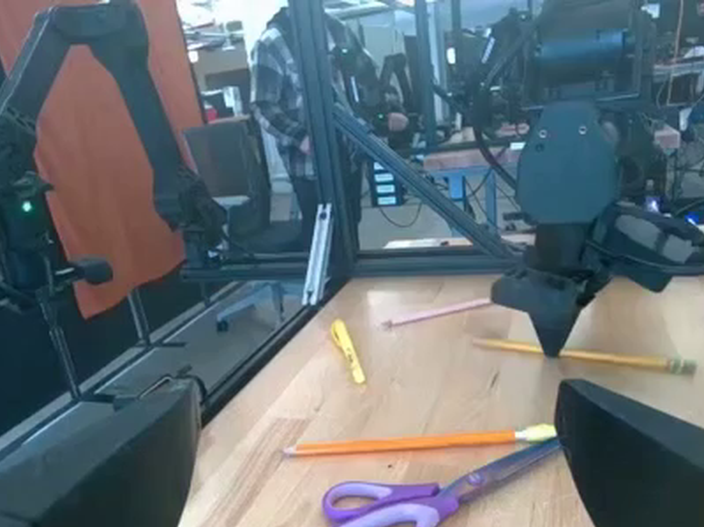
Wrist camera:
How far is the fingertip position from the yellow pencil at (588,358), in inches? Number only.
17.6
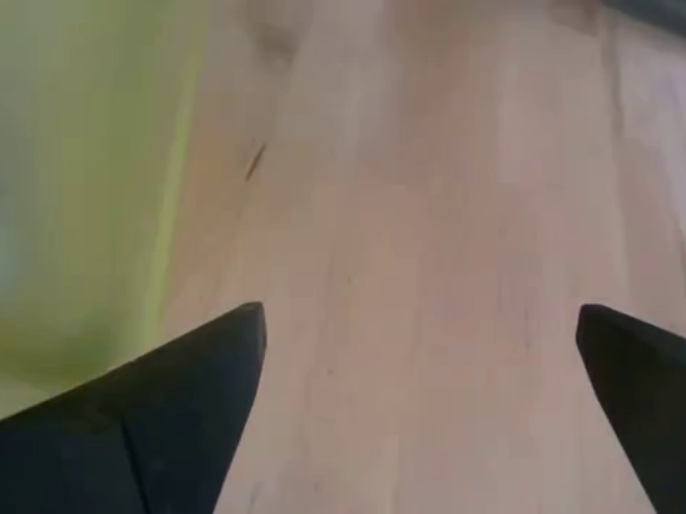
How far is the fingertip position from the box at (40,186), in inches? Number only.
7.8
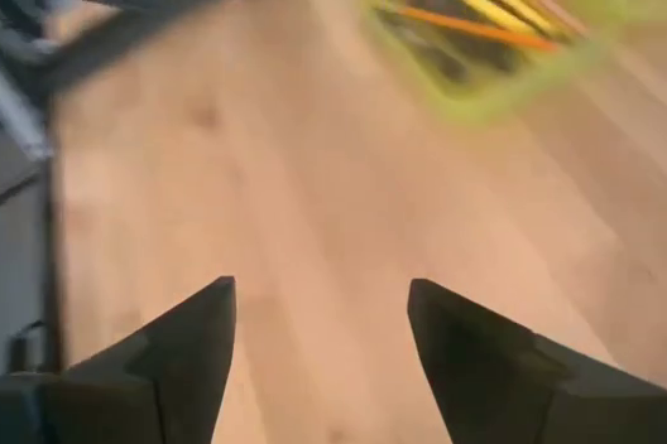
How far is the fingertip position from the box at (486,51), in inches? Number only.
13.6
